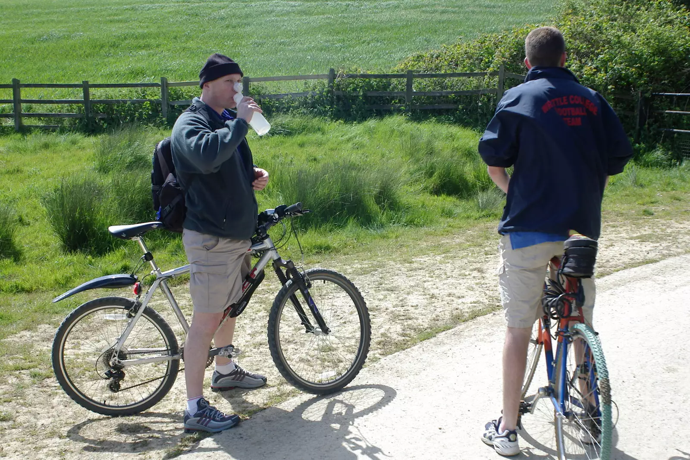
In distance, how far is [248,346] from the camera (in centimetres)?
496

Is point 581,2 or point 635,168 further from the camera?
point 581,2

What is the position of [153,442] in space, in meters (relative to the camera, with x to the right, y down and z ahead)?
(-1.07, 1.19, 3.60)

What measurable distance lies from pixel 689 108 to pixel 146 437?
14.8 m

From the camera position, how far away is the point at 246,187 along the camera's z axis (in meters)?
3.74

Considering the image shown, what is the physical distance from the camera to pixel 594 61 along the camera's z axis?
15820mm

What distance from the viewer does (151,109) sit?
1908 cm

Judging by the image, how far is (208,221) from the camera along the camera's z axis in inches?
144

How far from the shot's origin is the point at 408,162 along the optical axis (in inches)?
464

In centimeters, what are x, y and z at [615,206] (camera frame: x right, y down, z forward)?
(421, -37, 1007)

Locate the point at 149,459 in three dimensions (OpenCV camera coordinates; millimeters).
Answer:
(-1026, 1206, 3400)

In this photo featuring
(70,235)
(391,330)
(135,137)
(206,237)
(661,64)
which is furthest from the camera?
(661,64)

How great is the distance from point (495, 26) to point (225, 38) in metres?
15.8

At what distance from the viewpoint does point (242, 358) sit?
4.77 meters

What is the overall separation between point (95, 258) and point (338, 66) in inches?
764

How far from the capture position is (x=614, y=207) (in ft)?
32.7

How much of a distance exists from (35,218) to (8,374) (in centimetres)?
533

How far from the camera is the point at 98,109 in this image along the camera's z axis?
61.8 ft

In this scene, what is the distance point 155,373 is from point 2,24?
4649 centimetres

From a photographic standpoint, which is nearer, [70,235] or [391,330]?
[391,330]

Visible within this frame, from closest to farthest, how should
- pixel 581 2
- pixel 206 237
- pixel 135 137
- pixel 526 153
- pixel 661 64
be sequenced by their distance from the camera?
pixel 526 153 → pixel 206 237 → pixel 135 137 → pixel 661 64 → pixel 581 2

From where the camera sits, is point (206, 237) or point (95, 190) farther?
point (95, 190)

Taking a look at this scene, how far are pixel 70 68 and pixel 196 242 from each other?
3116 cm
